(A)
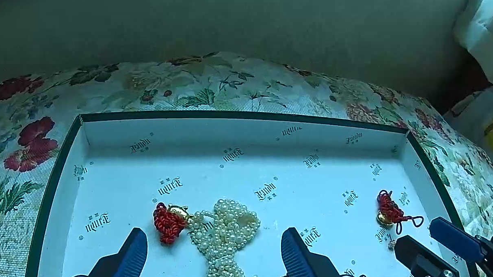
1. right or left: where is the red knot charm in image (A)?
Left.
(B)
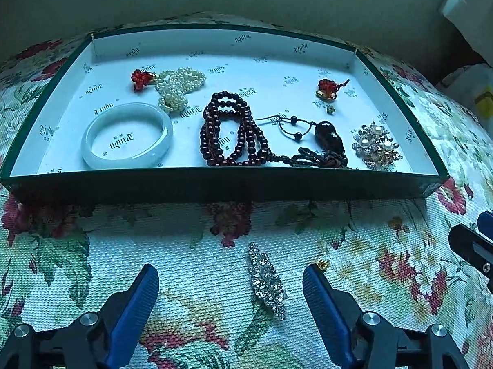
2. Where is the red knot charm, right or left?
Right.
